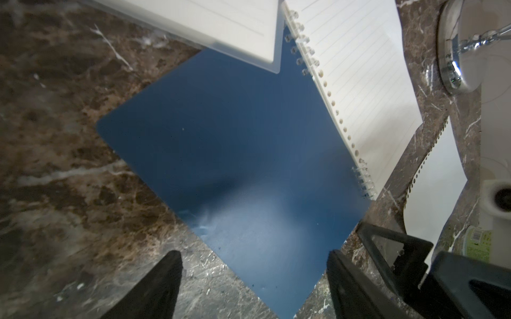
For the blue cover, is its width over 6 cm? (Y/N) Y.
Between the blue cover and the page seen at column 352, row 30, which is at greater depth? The page sits farther back.
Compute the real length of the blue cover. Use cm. About 21.5 cm, I think.
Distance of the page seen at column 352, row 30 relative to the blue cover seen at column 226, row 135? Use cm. Roughly 17.3 cm in a straight line.
